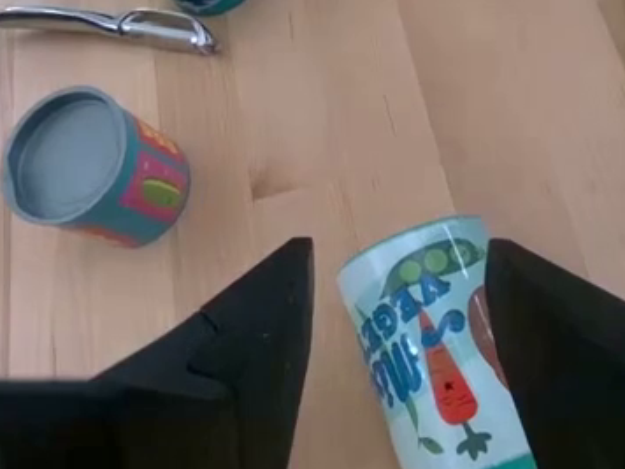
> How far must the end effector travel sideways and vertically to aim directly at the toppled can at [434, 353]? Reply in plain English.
That's 0.6 inches right and 2.5 inches down.
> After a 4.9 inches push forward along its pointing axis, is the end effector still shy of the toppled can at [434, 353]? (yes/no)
No.
